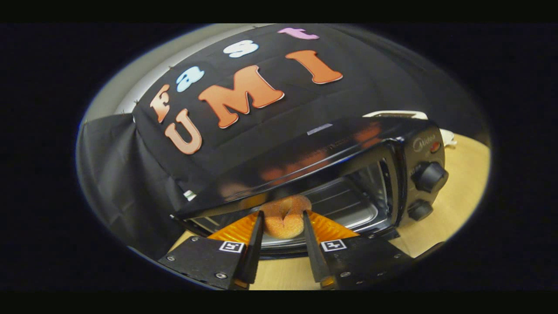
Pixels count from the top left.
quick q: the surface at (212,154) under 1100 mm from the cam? yes
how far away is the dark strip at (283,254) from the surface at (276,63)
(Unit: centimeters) 75.7
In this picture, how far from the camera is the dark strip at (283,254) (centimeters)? 17.5
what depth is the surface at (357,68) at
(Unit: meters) 0.458
